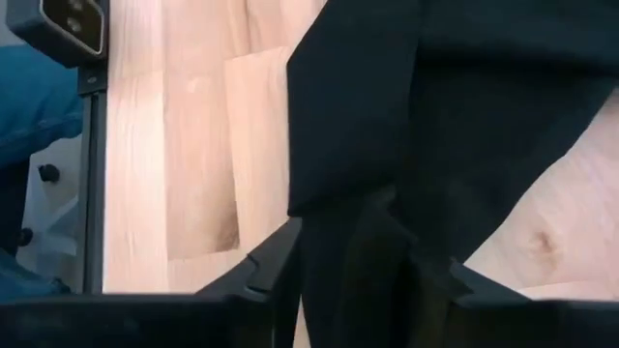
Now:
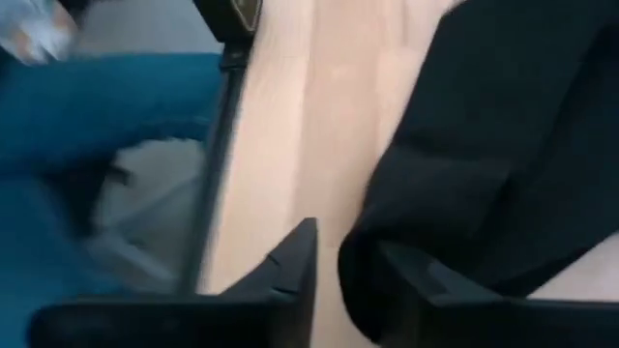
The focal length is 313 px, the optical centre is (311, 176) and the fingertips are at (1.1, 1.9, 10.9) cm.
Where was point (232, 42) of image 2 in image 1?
[85, 67]
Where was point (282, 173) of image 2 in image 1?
[155, 193]
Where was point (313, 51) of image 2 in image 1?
[167, 64]
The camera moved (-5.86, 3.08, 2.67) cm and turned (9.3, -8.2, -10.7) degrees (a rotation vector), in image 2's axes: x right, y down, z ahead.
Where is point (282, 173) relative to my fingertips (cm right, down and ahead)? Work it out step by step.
In image 1: (155, 193)
Lens distortion: small
Without the rotation = (155, 193) rotated by (-9.3, 8.2, 10.7) degrees = (201, 218)
Disparity in x = 201 - 282 = -81 px
Pixels from centre = 201 - 311 = -110 px
Depth = (focal length × move right - pixels from centre × move ahead) / disparity = (313 × (-5.86) - (-110) × 2.67) / (-81) = (-1834.18 - (-293.7)) / (-81) = -1540.48 / (-81) = 19.0 cm
Right of the camera = (x - centre x) × depth / focal length = (282 - 311) × 19.0 / 313 = -1.8 cm
Down from the camera = (y - centre y) × depth / focal length = (173 - 176) × 19.0 / 313 = -0.2 cm
Offset = (right, down, depth) - fingertips = (-1.8, -0.2, 19.0) - (1.1, 1.9, 10.9) = (-2.9, -2.1, 8.1) cm
Between the fingers? no
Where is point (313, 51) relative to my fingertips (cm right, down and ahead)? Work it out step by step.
In image 1: (167, 64)
Lens distortion: small
Without the rotation = (167, 64) rotated by (-9.3, 8.2, 10.7) degrees = (240, 104)
Disparity in x = 240 - 313 = -73 px
Pixels from centre = 240 - 311 = -71 px
Depth = (focal length × move right - pixels from centre × move ahead) / disparity = (313 × (-5.86) - (-71) × 2.67) / (-73) = (-1834.18 - (-189.57)) / (-73) = -1644.61 / (-73) = 22.5 cm
Right of the camera = (x - centre x) × depth / focal length = (313 - 311) × 22.5 / 313 = 0.1 cm
Down from the camera = (y - centre y) × depth / focal length = (51 - 176) × 22.5 / 313 = -9.0 cm
Offset = (right, down, depth) - fingertips = (0.1, -9.0, 22.5) - (1.1, 1.9, 10.9) = (-1.0, -10.9, 11.6) cm
Between the fingers? no
